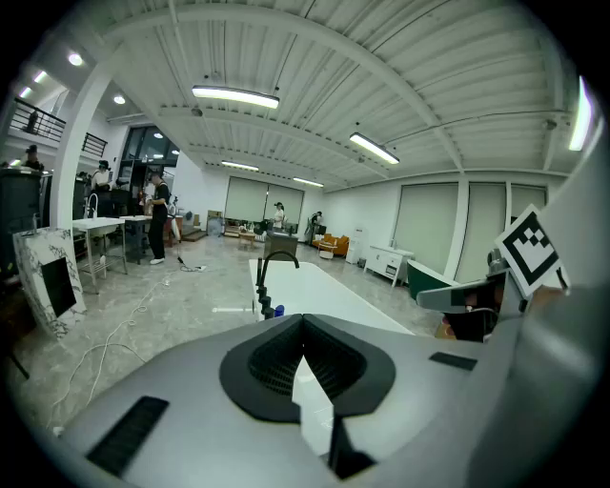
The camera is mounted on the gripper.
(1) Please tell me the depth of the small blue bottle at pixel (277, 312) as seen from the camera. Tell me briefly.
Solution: Roughly 0.4 m from the viewpoint.
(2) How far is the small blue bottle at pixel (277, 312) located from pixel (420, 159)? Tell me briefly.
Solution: roughly 3.9 m
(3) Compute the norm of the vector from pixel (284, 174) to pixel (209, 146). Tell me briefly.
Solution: It comes to 2.7 m.
